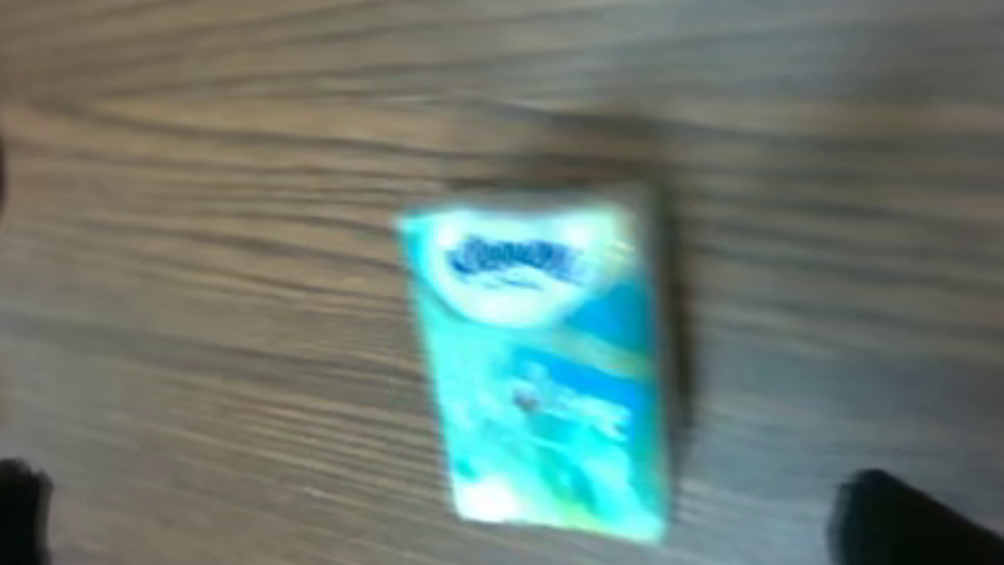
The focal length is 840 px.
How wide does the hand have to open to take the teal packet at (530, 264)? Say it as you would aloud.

forty-nine millimetres

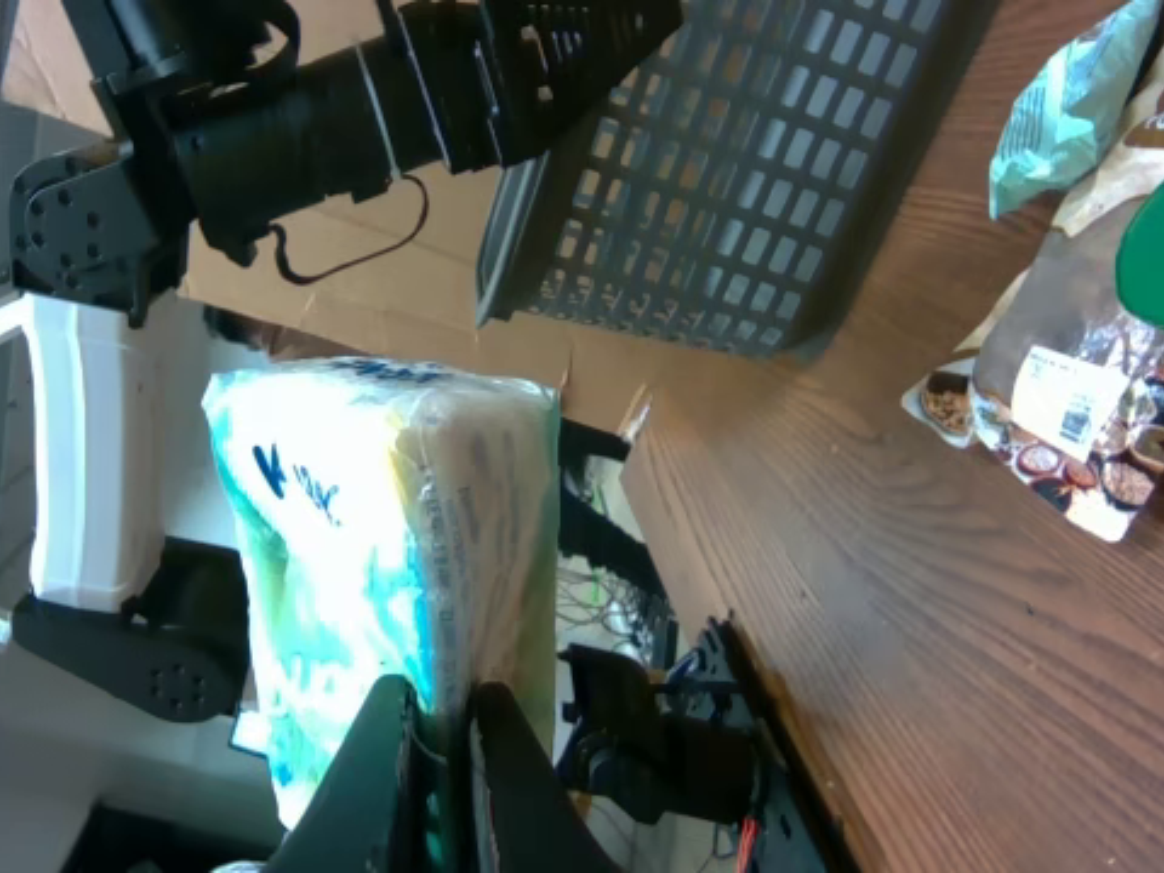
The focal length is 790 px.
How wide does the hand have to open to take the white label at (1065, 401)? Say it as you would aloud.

forty-three millimetres

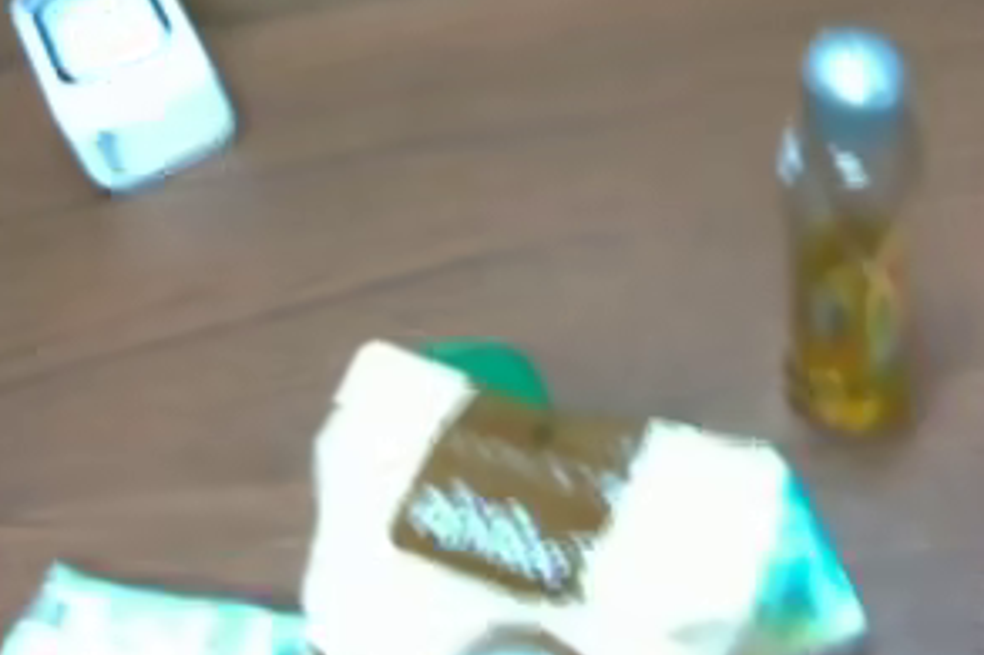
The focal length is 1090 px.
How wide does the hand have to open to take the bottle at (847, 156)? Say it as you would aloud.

thirty-five millimetres

